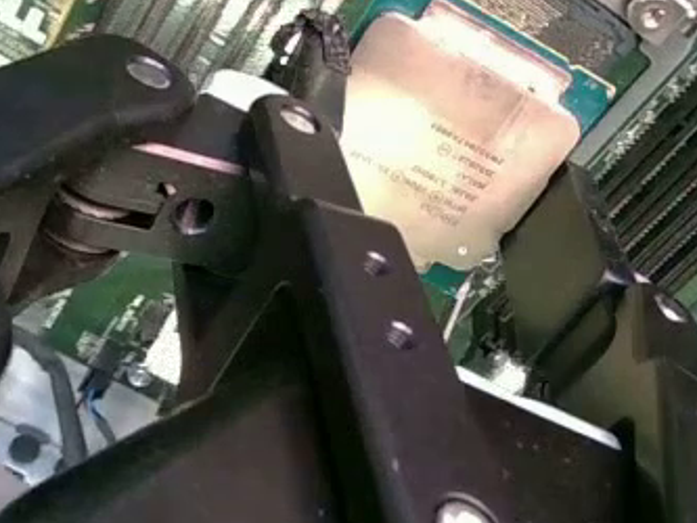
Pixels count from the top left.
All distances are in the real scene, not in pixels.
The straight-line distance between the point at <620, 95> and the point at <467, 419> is 0.139 m.
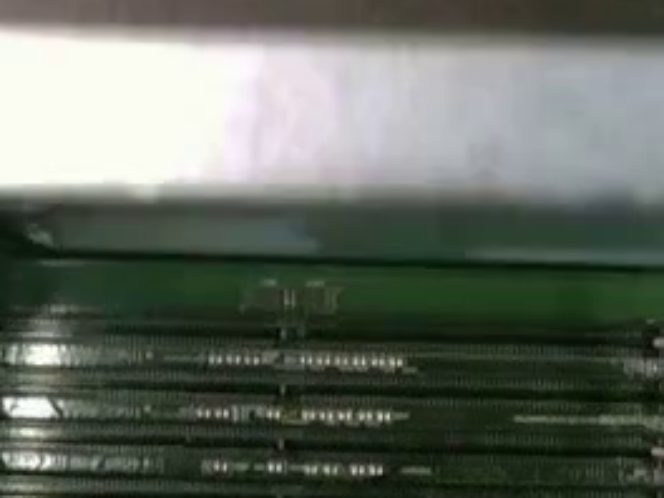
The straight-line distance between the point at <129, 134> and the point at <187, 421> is 0.155 m.
